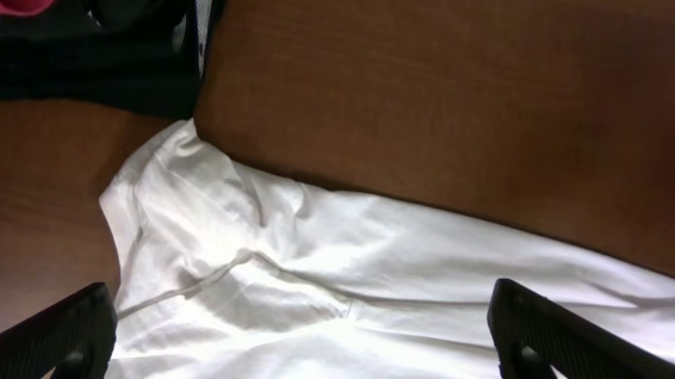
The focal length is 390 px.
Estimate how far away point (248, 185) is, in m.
0.313
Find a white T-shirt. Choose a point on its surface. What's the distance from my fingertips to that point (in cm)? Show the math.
Where the fingertips would meet: at (302, 302), depth ≈ 9.5 cm
White T-shirt: at (295, 279), depth ≈ 32.3 cm
Forward = object depth - fingertip depth = 32.3 - 9.5 = 22.8 cm
Right of the fingertips ≈ -0.8 cm
Down from the fingertips ≈ 6.2 cm
Straight-line distance = √(forward² + right² + down²) = √(22.8² + (-0.8)² + 6.2²) = 23.6 cm
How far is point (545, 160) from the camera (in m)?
0.360
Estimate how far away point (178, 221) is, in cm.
30.2
